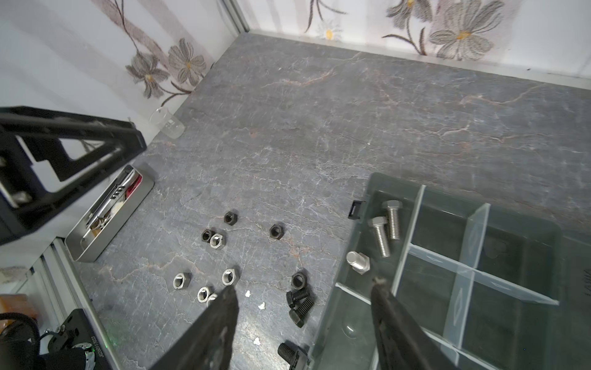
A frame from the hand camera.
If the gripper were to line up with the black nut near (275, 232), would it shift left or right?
The black nut near (275, 232)? left.

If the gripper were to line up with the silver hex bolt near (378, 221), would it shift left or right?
The silver hex bolt near (378, 221)? right.

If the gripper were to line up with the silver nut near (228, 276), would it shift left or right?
The silver nut near (228, 276)? left.

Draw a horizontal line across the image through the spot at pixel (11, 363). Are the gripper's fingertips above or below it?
In the image, the gripper's fingertips are above the spot at pixel (11, 363).

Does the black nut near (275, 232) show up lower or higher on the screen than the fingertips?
The black nut near (275, 232) is higher in the frame.

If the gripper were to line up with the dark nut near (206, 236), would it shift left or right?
The dark nut near (206, 236)? left.

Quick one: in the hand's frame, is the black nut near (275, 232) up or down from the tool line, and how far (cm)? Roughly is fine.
In the end effector's frame, the vertical correction needed to align with the black nut near (275, 232) is 14 centimetres down.

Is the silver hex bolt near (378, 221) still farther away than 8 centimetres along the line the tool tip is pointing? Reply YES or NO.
YES.

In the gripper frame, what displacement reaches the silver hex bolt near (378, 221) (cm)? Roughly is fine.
Go 10 centimetres right, 8 centimetres down and 17 centimetres forward.

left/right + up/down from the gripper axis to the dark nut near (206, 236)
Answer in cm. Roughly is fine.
In the tool frame, pointing the fingers straight at the dark nut near (206, 236) calls for a shift of 17 centimetres left and 17 centimetres down.

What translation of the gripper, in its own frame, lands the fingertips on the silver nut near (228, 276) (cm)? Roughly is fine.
In the end effector's own frame, reaching the silver nut near (228, 276) takes a move of 12 centimetres left, 19 centimetres down and 17 centimetres forward.

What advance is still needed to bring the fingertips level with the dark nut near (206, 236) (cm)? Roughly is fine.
23 centimetres.

